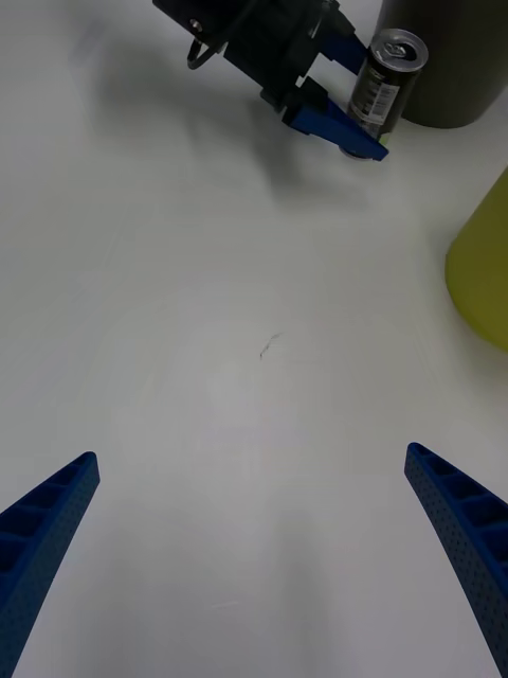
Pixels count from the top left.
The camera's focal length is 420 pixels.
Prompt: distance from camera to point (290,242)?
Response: ~378 mm

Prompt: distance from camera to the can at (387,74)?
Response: ~342 mm

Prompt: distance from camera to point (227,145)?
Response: ~406 mm

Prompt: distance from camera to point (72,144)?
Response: ~389 mm

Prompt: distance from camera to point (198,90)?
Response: ~423 mm

